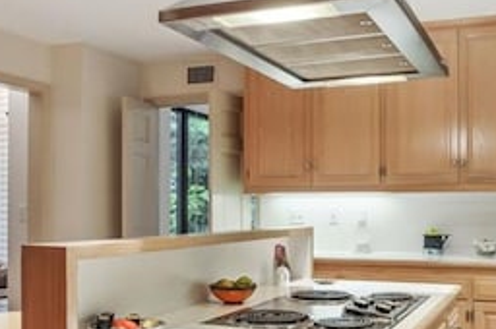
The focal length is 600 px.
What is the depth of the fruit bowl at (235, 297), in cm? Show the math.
Edge pixels: (208, 292), (255, 291)
Actual span ≈ 16.5 cm
Span in the image = √((255 - 208)² + (292 - 291)²) = 47 px
Distance from the camera = focal length × actual span / span in the image = 600 × 16.5 / 47 = 210.6 cm
